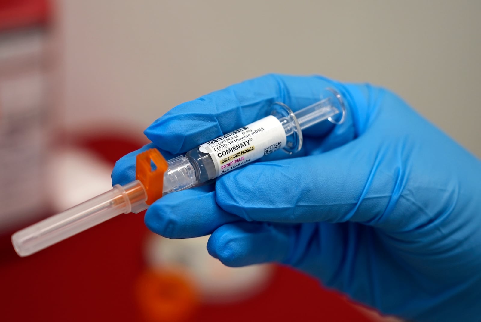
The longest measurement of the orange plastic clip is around 1.8 centimetres.
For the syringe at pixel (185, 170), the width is 1.8 centimetres.
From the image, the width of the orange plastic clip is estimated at 1.1 centimetres.
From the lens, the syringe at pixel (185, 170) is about 22.0 centimetres away.
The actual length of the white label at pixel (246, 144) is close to 2.8 centimetres.
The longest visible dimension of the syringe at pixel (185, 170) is 12.9 centimetres.
